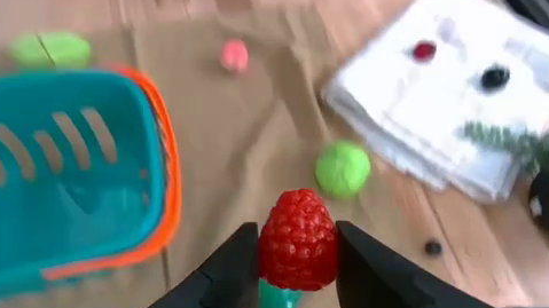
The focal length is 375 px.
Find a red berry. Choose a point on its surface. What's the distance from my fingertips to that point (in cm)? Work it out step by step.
Where the fingertips would meet: pixel (299, 238), depth ≈ 10.9 cm
Red berry: pixel (298, 241), depth ≈ 9.8 cm
Forward = object depth − fingertip depth = 9.8 − 10.9 = -1.1 cm
Right of the fingertips ≈ -0.1 cm
Down from the fingertips ≈ -0.1 cm
Total distance = √(forward² + right² + down²) = √((-1.1)² + (-0.1)² + (-0.1)²) = 1.1 cm
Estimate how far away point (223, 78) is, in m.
0.422
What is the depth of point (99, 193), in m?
0.357
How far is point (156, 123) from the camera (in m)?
0.293
